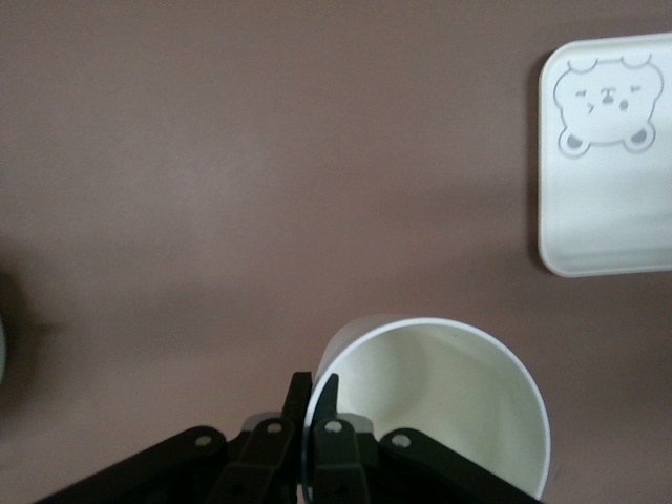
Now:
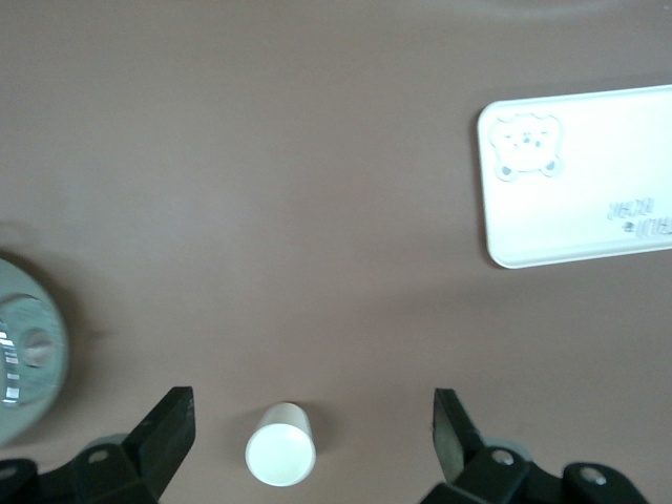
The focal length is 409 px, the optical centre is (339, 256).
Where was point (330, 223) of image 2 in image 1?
[329, 205]
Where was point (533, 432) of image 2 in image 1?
[575, 477]
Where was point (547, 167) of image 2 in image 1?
[634, 139]
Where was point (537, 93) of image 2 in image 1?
[633, 30]
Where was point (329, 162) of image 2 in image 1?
[331, 123]
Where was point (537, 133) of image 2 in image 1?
[625, 90]
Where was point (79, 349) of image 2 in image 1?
[24, 344]
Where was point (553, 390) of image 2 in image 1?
[607, 429]
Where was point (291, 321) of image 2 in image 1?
[277, 327]
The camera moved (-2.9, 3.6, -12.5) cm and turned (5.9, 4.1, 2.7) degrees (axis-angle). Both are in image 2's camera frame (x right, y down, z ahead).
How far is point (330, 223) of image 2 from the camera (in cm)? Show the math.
Same point in image 1: (329, 205)
Lens distortion: small
With the camera's turn undone = (329, 205) rotated by (-5.9, -4.1, -2.7) degrees = (298, 248)
Parallax in x = 298 − 330 = -32 px
Pixels from centre = 298 − 339 = -41 px
Depth = (focal length × move right − pixels from centre × move ahead) ÷ parallax = (409 × (-2.9) − (-41) × (-12.5)) ÷ (-32) = (-1186.1 − 512.5) ÷ (-32) = -1698.6 ÷ (-32) = 53.1 cm
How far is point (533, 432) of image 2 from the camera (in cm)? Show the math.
Same point in image 1: (575, 477)
Lens distortion: small
With the camera's turn undone = (575, 477) rotated by (-5.9, -4.1, -2.7) degrees = (562, 513)
Parallax in y = 513 − 432 = 81 px
Pixels from centre = 513 − 256 = 257 px
Depth = (focal length × move down − pixels from centre × move ahead) ÷ parallax = (409 × 3.6 − 257 × (-12.5)) ÷ 81 = (1472.4 − (-3212.5)) ÷ 81 = 4684.9 ÷ 81 = 57.8 cm
